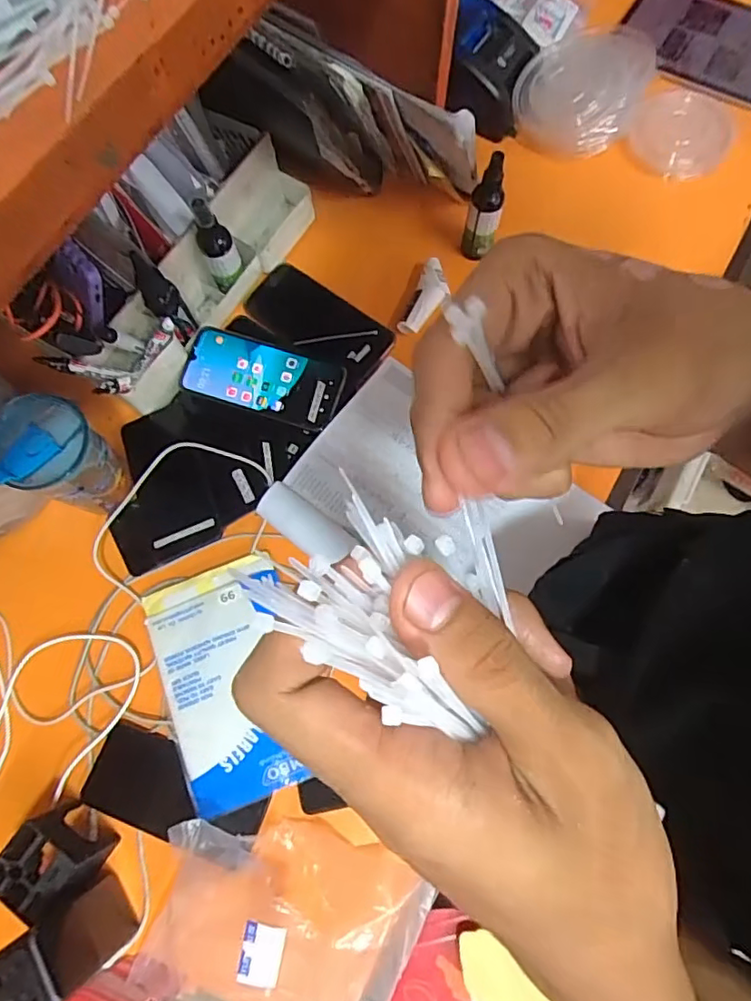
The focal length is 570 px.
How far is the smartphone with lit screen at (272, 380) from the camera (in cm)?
62.0
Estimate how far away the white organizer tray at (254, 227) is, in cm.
64.2
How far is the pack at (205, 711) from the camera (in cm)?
55.1
